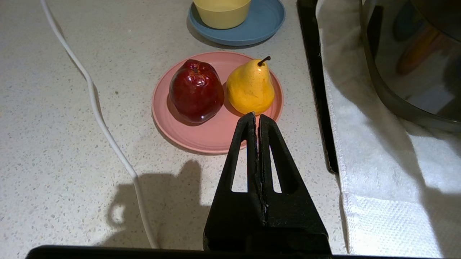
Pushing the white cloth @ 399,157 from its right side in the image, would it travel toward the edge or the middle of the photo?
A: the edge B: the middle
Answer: B: the middle
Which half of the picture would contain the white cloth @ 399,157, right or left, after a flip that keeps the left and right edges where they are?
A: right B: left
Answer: A: right
